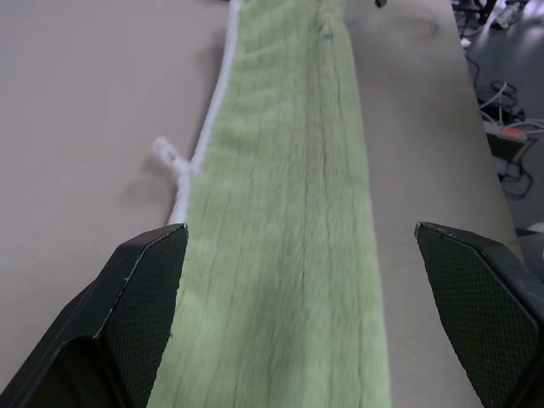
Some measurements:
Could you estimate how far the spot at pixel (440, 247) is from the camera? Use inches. 3.5 in
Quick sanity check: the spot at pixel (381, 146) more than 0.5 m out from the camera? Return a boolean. false
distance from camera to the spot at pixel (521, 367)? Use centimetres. 5.9 cm
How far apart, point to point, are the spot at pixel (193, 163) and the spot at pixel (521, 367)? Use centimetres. 17.9 cm
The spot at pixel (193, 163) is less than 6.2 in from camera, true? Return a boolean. false
